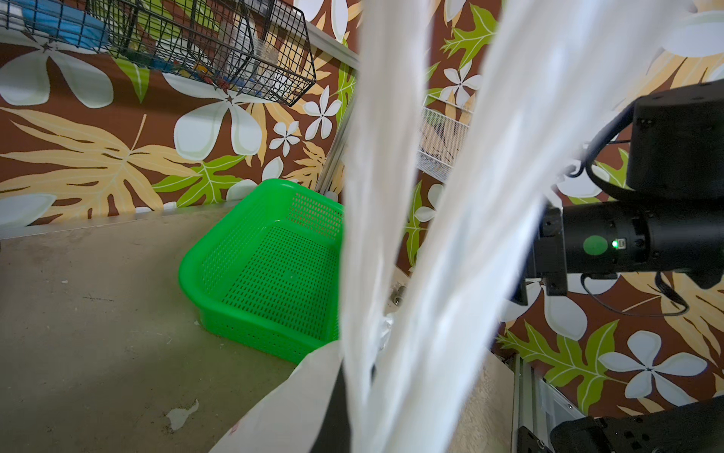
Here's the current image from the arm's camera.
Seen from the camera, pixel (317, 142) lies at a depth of 773 mm.
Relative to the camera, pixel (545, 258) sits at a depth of 193 mm.
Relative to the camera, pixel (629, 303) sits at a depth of 513 mm.
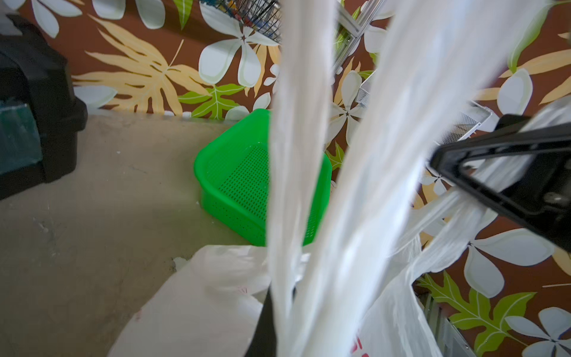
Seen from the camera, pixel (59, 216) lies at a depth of 267 mm.
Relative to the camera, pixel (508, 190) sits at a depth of 138 mm.
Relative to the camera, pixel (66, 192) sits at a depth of 288 mm.
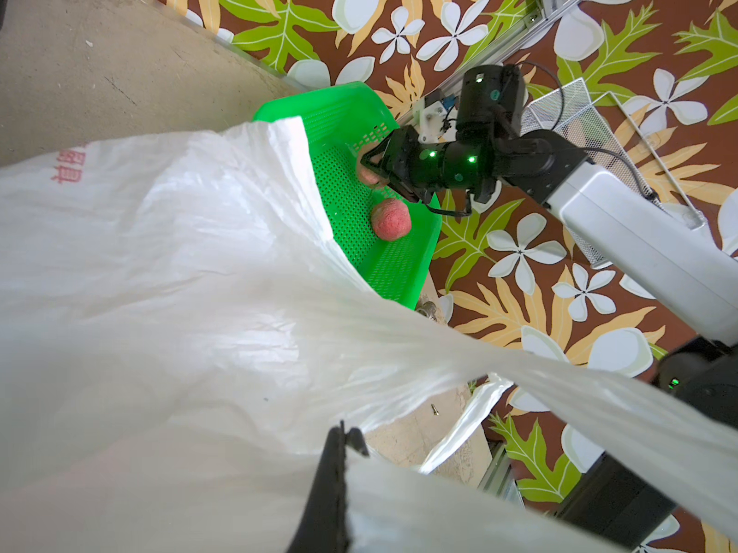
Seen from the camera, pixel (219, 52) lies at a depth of 410 mm.
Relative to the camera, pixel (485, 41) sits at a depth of 652 mm.
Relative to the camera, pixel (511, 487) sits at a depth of 659 mm.
